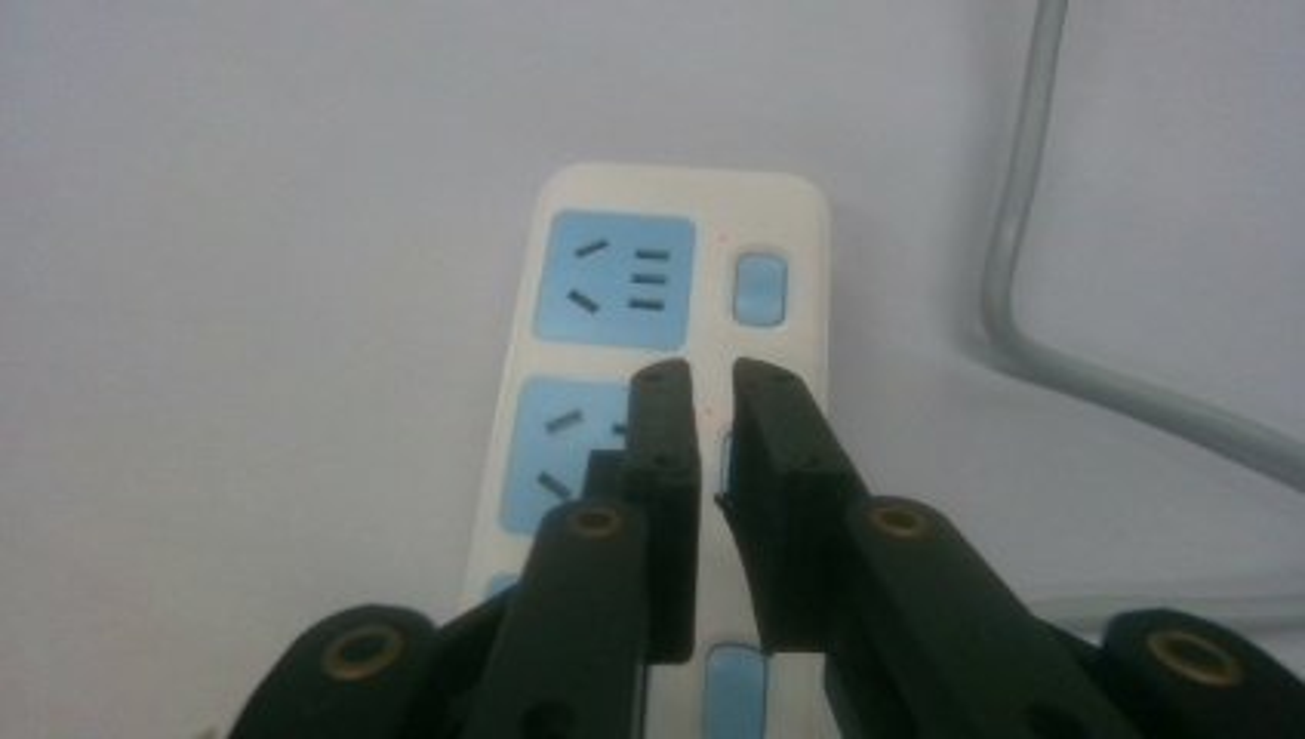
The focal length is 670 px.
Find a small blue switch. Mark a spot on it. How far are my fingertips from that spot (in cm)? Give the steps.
Where the fingertips would meet: pixel (704, 408), depth ≈ 11.2 cm
Small blue switch: pixel (764, 269), depth ≈ 15.3 cm
Ahead = object depth − fingertip depth = 15.3 − 11.2 = 4.1 cm
Right of the fingertips ≈ 1.7 cm
Down from the fingertips ≈ -2.9 cm
Straight-line distance = √(ahead² + right² + down²) = √(4.1² + 1.7² + (-2.9)²) = 5.3 cm
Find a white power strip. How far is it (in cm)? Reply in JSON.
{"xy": [678, 254], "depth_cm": 15.5}
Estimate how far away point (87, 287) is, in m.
0.193
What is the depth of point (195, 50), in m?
0.222
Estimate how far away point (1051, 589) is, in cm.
15.2
